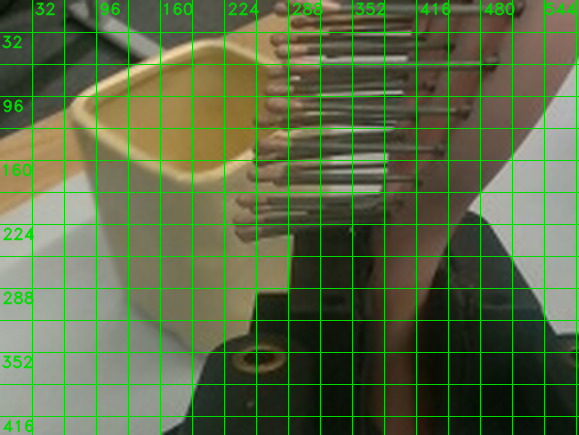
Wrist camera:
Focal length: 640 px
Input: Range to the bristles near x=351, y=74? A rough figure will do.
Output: About 8 cm.
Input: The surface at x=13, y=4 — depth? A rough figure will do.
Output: About 198 cm.
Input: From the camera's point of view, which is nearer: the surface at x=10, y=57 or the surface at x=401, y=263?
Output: The surface at x=401, y=263.
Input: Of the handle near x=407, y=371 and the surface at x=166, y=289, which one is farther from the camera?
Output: The surface at x=166, y=289.
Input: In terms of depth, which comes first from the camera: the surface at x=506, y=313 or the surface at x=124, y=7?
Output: The surface at x=506, y=313.
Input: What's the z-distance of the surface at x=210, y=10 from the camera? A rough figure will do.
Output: About 195 cm.
